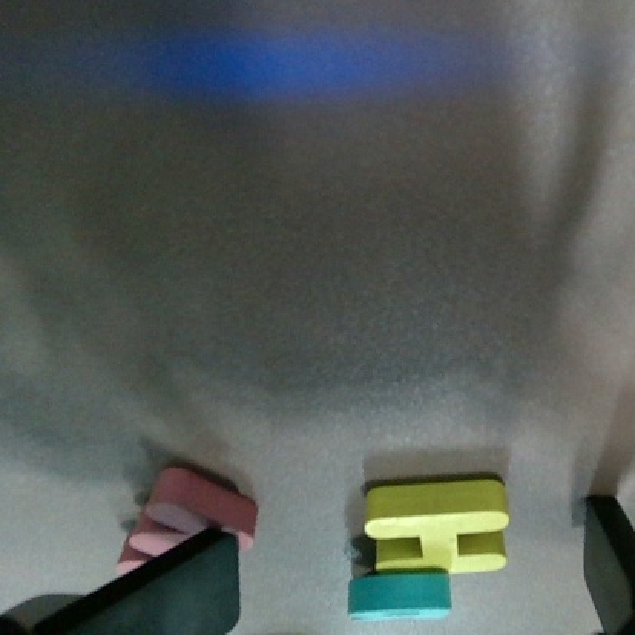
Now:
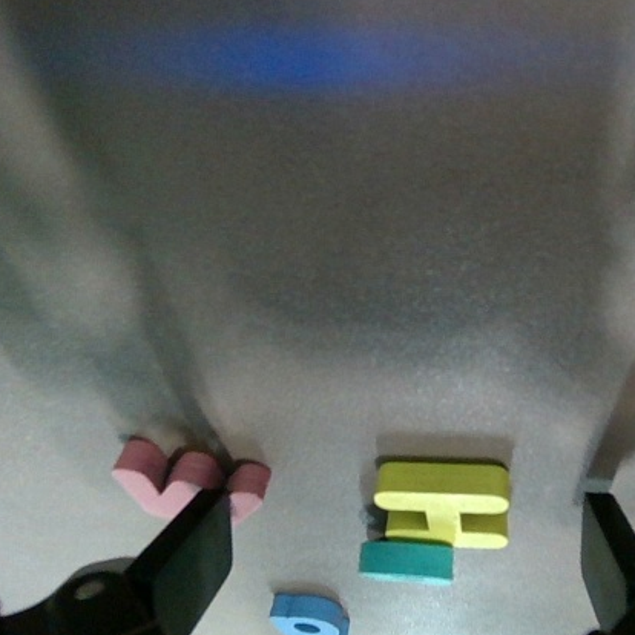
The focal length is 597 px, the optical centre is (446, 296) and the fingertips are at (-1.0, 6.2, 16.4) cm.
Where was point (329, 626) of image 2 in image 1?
out of view
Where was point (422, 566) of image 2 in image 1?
[417, 598]
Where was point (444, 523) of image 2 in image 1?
[439, 548]
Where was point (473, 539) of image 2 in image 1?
[470, 562]
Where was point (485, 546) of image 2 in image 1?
[483, 568]
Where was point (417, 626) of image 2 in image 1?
out of view
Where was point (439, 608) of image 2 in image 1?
out of view
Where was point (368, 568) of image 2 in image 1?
[358, 607]
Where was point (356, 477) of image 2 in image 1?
[341, 508]
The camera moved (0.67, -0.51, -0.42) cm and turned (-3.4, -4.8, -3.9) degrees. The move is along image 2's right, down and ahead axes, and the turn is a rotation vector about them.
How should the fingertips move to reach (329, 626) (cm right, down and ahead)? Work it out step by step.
Same point in image 1: out of view, so can't triangulate
Depth by eye: about 21.2 cm
Right of the camera: about -4.2 cm
Down from the camera: about 11.9 cm
From the fingertips = (right, down, depth) - fingertips = (-4.2, 11.9, 21.2) - (-1.0, 6.2, 16.4) = (-3.2, 5.7, 4.8) cm
Between the fingers? no
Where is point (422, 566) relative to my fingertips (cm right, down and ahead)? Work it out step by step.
Same point in image 1: (417, 598)
Lens distortion: small
With the camera's turn undone = (417, 598) rotated by (3.4, 4.8, 3.9) degrees = (448, 553)
Parallax in x = 448 - 422 = 26 px
Pixels from centre = 448 - 446 = 2 px
Depth = (focal length * move right - pixels from centre * move ahead) / parallax = (597 * 0.67 - 2 * (-0.42)) / 26 = (399.99 - (-0.84)) / 26 = 400.83 / 26 = 15.4 cm
Right of the camera = (x - centre x) * depth / focal length = (422 - 446) * 15.4 / 597 = -0.6 cm
Down from the camera = (y - centre y) * depth / focal length = (566 - 296) * 15.4 / 597 = 7.0 cm
From the fingertips = (right, down, depth) - fingertips = (-0.6, 7.0, 15.4) - (-1.0, 6.2, 16.4) = (0.4, 0.8, -1.0) cm
Between the fingers? yes
